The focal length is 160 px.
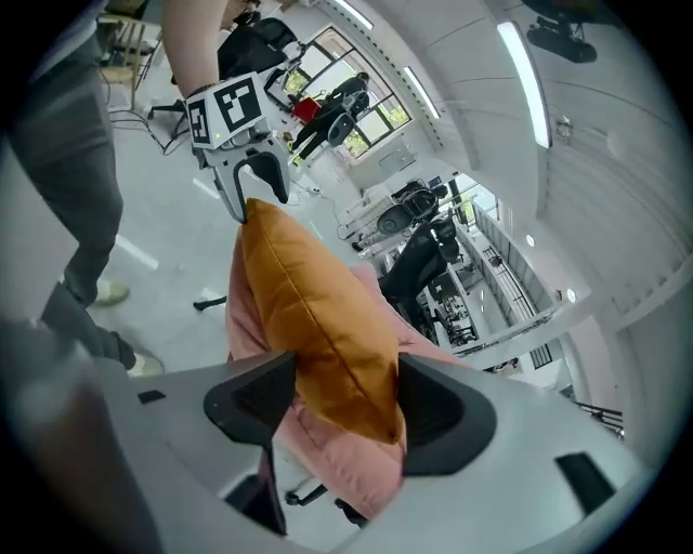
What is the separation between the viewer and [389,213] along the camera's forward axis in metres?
1.826

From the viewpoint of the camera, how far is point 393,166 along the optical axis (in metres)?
4.313

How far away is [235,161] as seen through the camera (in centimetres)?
16.9

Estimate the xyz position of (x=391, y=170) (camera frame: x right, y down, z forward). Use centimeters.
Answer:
(135.7, -319.7, 441.7)

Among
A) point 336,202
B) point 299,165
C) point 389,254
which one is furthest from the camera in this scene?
point 389,254

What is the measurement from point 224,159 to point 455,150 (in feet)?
17.471

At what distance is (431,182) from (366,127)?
9.078ft

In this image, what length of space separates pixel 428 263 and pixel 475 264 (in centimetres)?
162.9

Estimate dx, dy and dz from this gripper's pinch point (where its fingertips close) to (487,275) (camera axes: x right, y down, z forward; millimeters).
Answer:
(1864, -45, 1662)

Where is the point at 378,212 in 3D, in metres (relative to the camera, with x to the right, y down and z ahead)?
(0.455, -0.904, 2.264)

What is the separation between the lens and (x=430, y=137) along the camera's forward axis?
12.214ft

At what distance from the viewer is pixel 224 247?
0.935 m

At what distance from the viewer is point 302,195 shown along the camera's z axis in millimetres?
1953

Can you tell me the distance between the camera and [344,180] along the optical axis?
12.627ft

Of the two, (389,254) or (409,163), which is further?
(409,163)

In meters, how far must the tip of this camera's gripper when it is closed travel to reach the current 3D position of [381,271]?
2.873

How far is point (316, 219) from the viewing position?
196.0 centimetres

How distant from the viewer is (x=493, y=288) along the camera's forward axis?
172.7 centimetres

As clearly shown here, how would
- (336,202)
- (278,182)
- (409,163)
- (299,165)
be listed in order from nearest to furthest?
(278,182) < (299,165) < (336,202) < (409,163)

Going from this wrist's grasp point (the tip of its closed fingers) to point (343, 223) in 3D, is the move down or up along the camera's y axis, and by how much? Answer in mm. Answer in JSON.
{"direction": "up", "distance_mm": 875}

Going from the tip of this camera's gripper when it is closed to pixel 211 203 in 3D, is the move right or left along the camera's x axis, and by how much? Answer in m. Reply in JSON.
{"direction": "left", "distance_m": 0.994}

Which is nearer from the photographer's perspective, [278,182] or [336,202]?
[278,182]

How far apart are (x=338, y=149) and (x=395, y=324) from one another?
5238 mm

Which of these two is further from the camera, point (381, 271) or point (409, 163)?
point (409, 163)

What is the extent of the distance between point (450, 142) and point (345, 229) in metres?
3.954

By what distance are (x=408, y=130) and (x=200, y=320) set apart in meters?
5.880

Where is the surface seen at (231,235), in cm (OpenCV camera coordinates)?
(-81.8, -27.9, 100.0)
